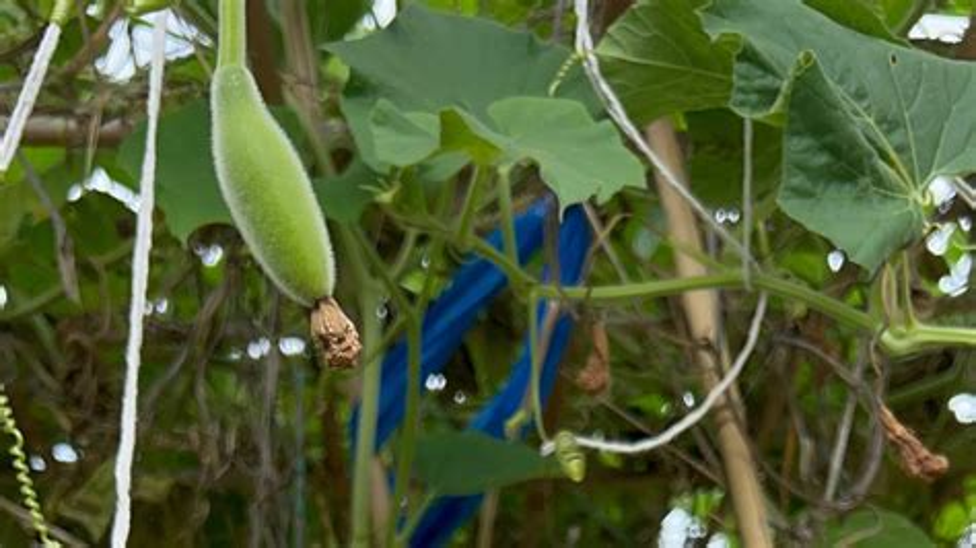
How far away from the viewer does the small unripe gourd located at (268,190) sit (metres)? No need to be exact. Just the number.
0.95
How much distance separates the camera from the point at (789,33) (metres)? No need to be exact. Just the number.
1.16
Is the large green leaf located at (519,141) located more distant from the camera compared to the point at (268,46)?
No.
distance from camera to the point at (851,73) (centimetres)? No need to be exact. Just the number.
116
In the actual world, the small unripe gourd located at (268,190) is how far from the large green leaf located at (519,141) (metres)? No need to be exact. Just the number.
0.23
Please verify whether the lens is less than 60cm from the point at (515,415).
No.
